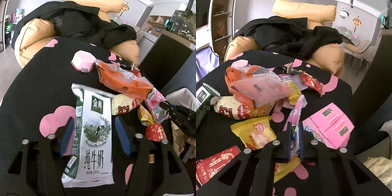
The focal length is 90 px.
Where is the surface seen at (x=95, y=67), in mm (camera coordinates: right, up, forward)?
(-7, 96, 284)

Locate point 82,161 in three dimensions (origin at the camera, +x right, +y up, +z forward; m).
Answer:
(-0.019, -0.084, 0.100)

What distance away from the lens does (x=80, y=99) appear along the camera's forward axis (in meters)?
0.14

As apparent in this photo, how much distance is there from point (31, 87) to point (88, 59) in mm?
161

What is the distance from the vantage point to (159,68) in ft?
1.90

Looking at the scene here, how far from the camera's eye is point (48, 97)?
0.512 ft

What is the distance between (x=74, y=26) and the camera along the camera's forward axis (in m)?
0.36

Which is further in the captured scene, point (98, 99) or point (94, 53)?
point (94, 53)

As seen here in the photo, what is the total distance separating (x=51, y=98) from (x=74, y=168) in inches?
4.97

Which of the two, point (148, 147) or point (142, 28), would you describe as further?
point (142, 28)

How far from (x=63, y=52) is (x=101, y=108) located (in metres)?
0.23

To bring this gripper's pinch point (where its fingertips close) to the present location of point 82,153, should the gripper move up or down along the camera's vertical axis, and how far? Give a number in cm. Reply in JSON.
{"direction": "down", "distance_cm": 4.1}

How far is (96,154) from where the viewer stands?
113 millimetres

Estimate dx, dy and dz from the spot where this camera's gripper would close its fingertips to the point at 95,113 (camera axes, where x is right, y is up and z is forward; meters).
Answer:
(0.002, 0.009, 0.011)

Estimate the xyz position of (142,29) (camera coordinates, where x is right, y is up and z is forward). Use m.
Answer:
(1.672, 2.474, 2.409)

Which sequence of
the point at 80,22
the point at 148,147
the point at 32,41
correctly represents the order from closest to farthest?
the point at 148,147 → the point at 32,41 → the point at 80,22

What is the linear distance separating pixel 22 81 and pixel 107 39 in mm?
519

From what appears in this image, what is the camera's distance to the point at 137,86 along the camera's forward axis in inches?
7.81

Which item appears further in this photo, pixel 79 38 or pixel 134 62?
pixel 134 62

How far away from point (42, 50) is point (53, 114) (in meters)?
0.22

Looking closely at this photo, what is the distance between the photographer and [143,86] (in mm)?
200

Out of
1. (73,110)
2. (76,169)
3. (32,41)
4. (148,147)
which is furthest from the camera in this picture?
(32,41)

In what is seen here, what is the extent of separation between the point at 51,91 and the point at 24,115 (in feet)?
0.24

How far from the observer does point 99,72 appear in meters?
0.20

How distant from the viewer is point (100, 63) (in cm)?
19.7

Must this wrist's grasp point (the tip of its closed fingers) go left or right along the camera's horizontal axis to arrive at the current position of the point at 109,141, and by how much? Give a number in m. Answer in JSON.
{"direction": "right", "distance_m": 0.024}

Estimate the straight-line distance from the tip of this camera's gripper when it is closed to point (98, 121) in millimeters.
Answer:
10
